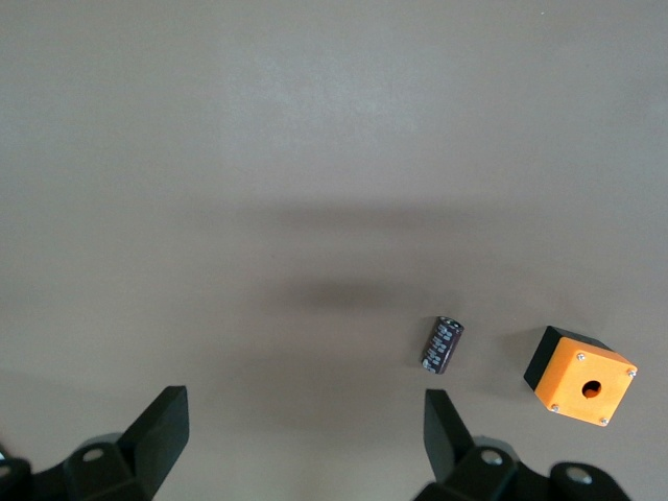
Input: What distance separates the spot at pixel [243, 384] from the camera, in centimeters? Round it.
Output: around 51 cm
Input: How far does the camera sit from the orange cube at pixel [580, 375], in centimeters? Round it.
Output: around 43 cm
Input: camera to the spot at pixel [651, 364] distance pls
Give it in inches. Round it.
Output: around 19 in
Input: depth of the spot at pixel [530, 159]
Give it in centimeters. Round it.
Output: around 43 cm
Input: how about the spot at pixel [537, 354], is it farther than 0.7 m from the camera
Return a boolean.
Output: false
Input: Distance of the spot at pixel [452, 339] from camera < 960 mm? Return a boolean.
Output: true
